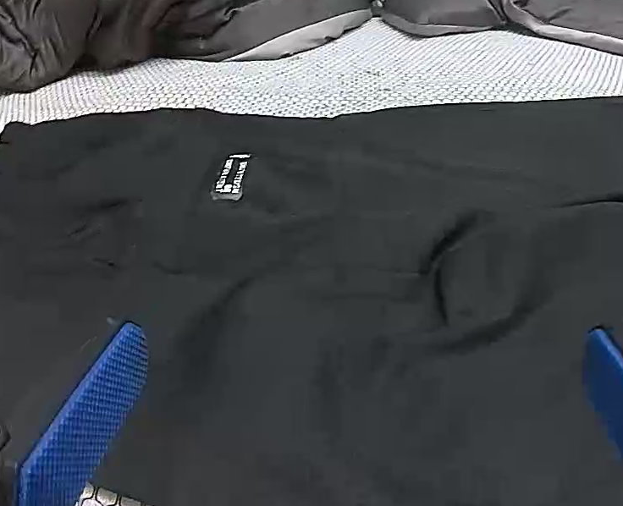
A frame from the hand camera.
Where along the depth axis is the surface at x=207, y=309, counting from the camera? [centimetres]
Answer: The camera is 30.9cm from the surface at x=207, y=309.
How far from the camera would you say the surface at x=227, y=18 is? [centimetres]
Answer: Somewhere near 74.1cm.
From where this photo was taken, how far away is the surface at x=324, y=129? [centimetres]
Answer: 50.2cm or so.
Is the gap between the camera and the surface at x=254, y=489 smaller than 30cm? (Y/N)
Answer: Y
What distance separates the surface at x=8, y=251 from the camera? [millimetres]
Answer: 367mm.
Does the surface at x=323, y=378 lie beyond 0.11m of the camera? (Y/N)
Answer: Y
